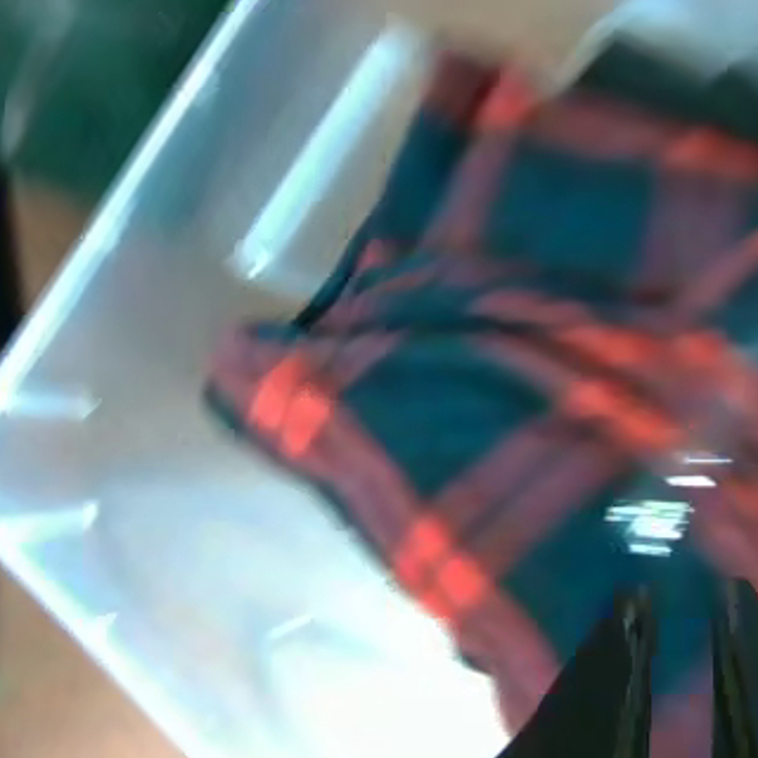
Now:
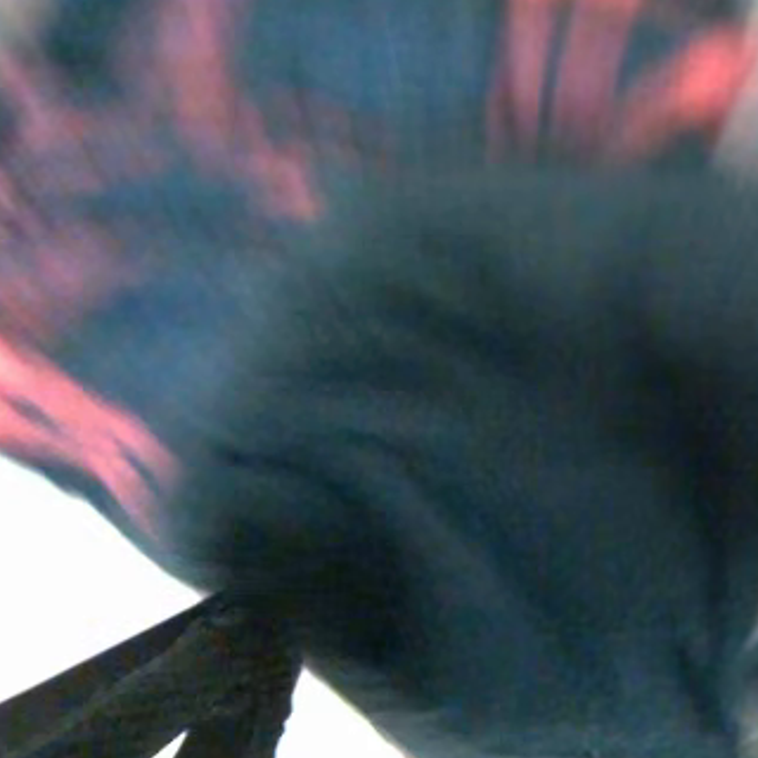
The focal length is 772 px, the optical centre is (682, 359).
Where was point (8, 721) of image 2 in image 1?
on the gripper
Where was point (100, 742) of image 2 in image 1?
on the gripper
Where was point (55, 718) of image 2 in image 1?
on the gripper
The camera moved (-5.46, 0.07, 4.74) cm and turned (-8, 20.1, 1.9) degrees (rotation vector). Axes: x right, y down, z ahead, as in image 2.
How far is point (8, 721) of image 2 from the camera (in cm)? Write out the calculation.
In image 1: it moves with the camera, so can't triangulate
Depth ≈ 5.9 cm
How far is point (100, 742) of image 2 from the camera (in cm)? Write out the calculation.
In image 1: it moves with the camera, so can't triangulate
Depth ≈ 6.2 cm
